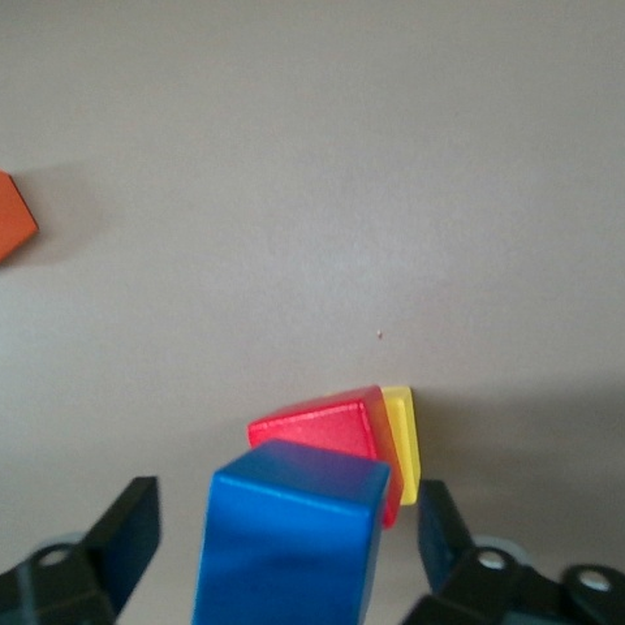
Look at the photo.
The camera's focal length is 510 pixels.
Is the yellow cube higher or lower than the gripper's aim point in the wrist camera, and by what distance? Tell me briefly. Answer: The yellow cube is 1.1 centimeters up.
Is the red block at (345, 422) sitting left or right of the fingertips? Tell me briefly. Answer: Easy: right.
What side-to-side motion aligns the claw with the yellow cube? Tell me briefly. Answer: Approximately 4.5 centimeters right.
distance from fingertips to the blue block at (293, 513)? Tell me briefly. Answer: I'd put it at 2.6 centimeters.
